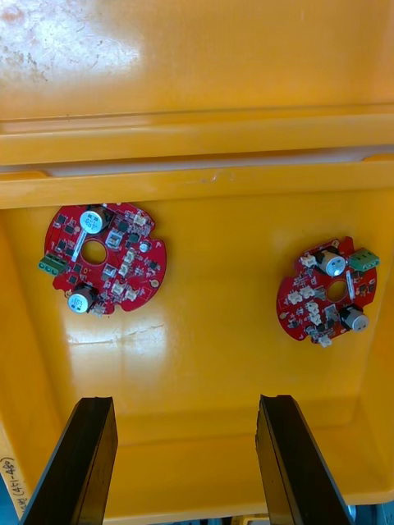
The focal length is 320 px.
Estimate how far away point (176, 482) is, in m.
0.303
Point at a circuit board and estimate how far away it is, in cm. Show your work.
Pixel: (295, 303)
Edges: (289, 335), (359, 250)
Span in the image = sqrt((359 - 289)**2 + (335 - 250)**2) = 110 px
Real span ~ 8.8 cm
Depth = focal length * real span / span in the image = 320 * 8.8 / 110 = 25.6 cm
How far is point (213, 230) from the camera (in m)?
0.243
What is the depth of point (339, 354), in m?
0.301
